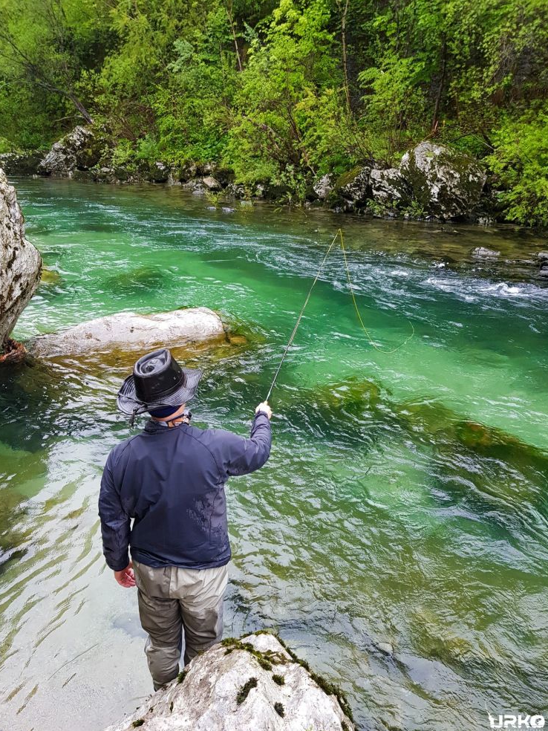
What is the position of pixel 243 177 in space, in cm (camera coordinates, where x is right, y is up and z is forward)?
(-137, 857, 2019)

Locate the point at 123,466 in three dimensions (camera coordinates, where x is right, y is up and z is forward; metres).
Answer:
(-0.75, -0.50, 2.19)

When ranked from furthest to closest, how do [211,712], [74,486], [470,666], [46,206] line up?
[46,206]
[74,486]
[470,666]
[211,712]

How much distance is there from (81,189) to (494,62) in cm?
1957

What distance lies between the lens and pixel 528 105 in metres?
14.8

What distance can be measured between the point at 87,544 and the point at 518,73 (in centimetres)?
1888

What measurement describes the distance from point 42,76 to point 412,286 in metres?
33.4

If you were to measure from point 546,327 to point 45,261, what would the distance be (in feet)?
39.8

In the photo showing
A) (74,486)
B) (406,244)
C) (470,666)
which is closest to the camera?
(470,666)

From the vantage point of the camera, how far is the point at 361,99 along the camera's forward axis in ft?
57.5

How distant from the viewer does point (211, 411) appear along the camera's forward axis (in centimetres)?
578

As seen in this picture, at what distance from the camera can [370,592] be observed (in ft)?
11.3

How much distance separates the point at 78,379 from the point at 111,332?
3.68ft

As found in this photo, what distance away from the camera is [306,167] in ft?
65.8

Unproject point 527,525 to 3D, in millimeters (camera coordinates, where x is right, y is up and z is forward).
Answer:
(2345, -1479, 4077)

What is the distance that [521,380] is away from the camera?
6672 millimetres

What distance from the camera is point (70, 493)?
14.4 ft

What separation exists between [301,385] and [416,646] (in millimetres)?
3856

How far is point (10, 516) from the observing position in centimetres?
401

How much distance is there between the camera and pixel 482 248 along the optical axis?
40.9ft

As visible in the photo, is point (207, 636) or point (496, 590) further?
point (496, 590)

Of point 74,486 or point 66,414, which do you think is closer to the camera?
point 74,486

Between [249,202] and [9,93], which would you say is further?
[9,93]
